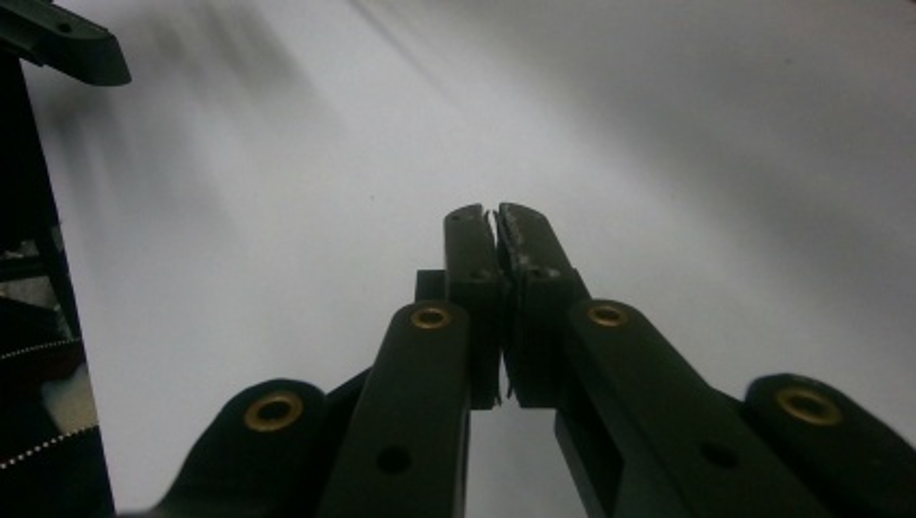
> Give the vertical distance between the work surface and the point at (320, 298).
0.000m.
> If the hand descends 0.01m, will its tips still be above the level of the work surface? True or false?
True.
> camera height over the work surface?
0.132m.
